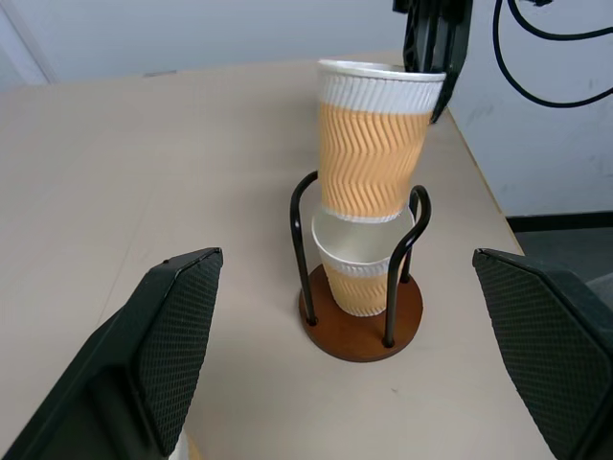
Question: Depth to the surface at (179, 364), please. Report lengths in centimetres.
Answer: around 7.4 cm

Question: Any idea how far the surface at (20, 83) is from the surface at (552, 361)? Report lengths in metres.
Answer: around 1.102 m

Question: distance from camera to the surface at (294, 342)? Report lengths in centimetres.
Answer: around 32.0 cm

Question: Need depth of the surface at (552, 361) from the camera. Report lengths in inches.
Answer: around 2.8 in

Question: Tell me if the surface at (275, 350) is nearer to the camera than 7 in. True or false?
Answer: false

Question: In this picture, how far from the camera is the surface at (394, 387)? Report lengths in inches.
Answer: around 11.4 in

